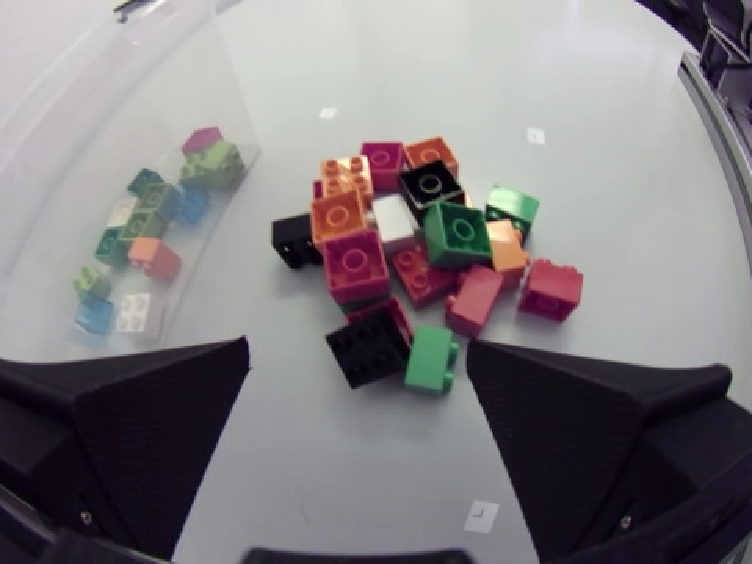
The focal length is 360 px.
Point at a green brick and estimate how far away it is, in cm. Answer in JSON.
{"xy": [431, 361], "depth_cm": 16.7}
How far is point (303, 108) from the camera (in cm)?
34.1
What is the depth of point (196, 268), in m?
0.268
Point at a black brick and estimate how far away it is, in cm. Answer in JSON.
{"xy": [368, 350], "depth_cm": 16.8}
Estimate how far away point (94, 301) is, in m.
0.171
